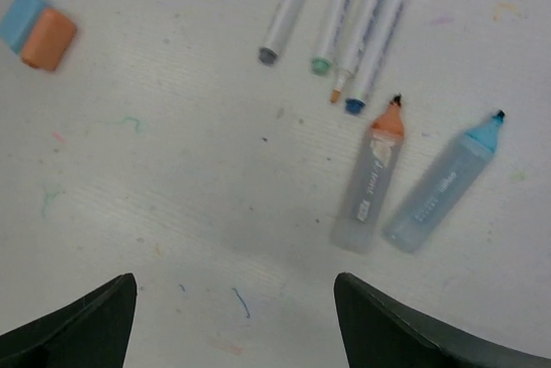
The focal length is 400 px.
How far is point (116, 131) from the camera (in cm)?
28.9
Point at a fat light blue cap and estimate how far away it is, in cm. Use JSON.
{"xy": [16, 25], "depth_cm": 27.8}
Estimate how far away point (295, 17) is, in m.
0.26
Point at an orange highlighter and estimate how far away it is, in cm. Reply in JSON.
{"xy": [382, 142], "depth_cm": 24.6}
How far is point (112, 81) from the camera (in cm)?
28.7
